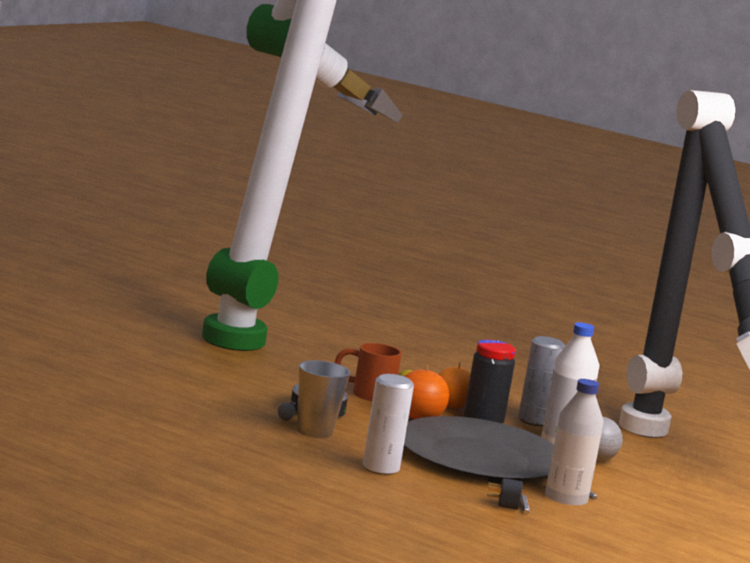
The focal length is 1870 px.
Find the real distance, not the image one, between the ball near (286,411) and the plate near (480,446). Answer in m.
Answer: They're about 0.29 m apart.
How far is the spot at pixel (423,493) from the jar near (490,381)? Answer in m.
Answer: It's about 0.35 m.
Depth of the jar near (490,381) from the viewer? Answer in m.
Answer: Estimated at 2.87 m.
Tell me the distance from the viewpoint to the ball near (286,411). Answer in m.
Answer: 2.76 m, roughly.
